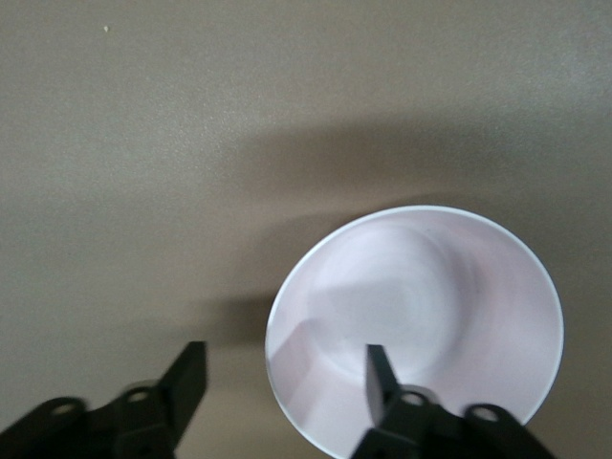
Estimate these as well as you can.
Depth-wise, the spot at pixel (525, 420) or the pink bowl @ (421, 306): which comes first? spot at pixel (525, 420)
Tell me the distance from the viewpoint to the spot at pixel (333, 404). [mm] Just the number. 173
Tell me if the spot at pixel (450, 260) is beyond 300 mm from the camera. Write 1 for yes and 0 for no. 0
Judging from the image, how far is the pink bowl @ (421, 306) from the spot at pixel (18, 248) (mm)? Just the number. 205
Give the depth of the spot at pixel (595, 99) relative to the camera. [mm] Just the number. 170
